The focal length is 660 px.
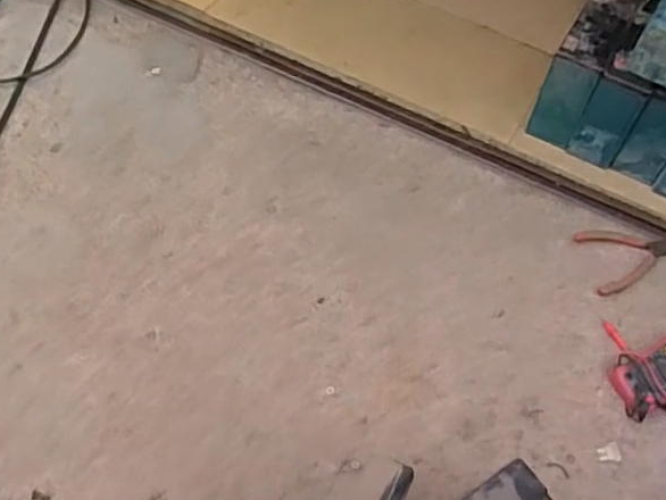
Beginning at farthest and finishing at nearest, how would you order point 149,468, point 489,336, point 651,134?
1. point 651,134
2. point 489,336
3. point 149,468

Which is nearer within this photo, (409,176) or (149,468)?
(149,468)

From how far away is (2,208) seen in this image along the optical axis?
1.03 meters

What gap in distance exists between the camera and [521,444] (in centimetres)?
84.6

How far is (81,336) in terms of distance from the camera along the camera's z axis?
2.979 ft

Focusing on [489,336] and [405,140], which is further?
[405,140]

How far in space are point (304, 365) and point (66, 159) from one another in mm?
514

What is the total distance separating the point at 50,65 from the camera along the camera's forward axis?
1.17 meters

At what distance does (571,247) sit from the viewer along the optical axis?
1006 mm

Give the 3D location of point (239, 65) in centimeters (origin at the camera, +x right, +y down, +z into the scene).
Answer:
(-16.1, -31.3, 119.7)

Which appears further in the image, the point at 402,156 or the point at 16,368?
the point at 402,156

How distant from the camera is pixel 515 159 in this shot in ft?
3.61

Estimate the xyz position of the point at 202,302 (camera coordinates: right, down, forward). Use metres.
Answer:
(-0.186, 0.080, 0.952)

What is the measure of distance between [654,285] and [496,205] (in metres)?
0.26

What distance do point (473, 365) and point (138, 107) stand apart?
0.69 metres

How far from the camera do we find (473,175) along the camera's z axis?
3.534 feet

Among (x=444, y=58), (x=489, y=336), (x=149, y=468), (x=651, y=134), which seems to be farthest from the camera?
(x=444, y=58)

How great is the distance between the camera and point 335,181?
1058 mm

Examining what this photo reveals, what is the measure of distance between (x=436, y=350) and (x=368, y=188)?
0.945 ft

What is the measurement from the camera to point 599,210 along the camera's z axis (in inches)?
40.88

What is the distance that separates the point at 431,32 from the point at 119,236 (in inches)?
28.16

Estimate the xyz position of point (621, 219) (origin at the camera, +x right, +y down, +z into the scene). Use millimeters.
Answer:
(449, -42, 1027)

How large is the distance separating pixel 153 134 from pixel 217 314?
348 millimetres
